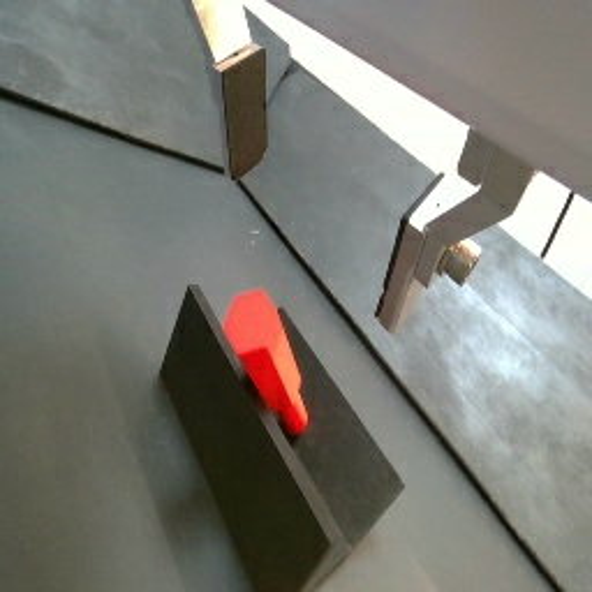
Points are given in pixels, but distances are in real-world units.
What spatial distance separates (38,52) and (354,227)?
0.357 m

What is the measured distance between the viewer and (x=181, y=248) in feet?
1.058

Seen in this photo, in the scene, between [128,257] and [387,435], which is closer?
[128,257]

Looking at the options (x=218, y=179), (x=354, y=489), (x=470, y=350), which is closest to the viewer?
(x=354, y=489)

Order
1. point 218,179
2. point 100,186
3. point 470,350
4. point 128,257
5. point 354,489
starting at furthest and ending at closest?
point 218,179, point 470,350, point 100,186, point 128,257, point 354,489

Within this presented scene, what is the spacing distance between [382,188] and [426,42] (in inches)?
16.73

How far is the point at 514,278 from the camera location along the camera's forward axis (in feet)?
1.274

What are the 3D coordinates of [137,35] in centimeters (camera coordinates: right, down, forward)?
(-17.7, -23.0, 41.9)

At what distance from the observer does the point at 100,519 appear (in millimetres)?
146

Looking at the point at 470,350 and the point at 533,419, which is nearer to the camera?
the point at 533,419

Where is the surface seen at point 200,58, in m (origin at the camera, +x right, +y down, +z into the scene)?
(-0.120, -0.242, 0.483)

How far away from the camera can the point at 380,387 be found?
34.6cm

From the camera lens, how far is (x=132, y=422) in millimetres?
183

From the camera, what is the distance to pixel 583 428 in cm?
31.6

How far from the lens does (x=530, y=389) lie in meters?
0.336

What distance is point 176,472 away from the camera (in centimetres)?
17.8

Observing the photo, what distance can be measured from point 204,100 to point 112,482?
424 mm

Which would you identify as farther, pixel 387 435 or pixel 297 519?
pixel 387 435

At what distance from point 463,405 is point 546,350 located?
96 millimetres

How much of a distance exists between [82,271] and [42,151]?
132 mm

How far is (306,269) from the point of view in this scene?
0.448 metres

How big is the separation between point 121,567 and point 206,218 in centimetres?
29.3

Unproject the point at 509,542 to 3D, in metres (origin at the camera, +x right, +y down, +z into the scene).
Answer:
(0.179, 0.148, 0.290)
